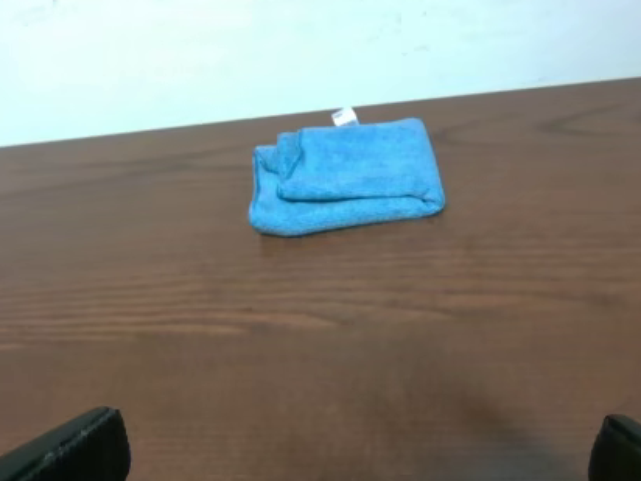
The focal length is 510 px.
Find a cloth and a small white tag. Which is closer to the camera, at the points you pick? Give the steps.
Cloth: at (343, 176), depth ~ 42.1 cm
Small white tag: at (343, 115), depth ~ 49.9 cm
Depths: 42.1 < 49.9
Closer to the camera: cloth
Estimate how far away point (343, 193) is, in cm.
40.9
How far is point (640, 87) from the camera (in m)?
0.55
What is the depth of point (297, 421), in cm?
27.7
